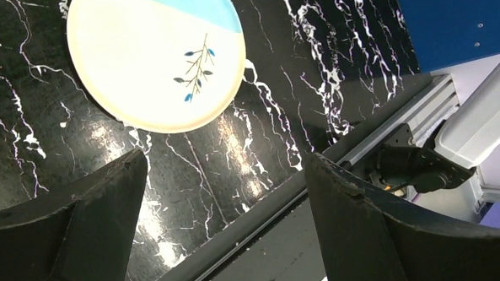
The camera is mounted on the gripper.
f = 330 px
Q1. What lateral correction lines the TCP up with the plate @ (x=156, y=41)? A rough figure will do. Reply in plain English.
A1. That's 8 centimeters to the left.

Q2. What is the depth gap between the gripper fingertips and the plate, along the approach direction only? A rough figure will do. Reply in plain English.
A2. Around 22 centimeters forward.

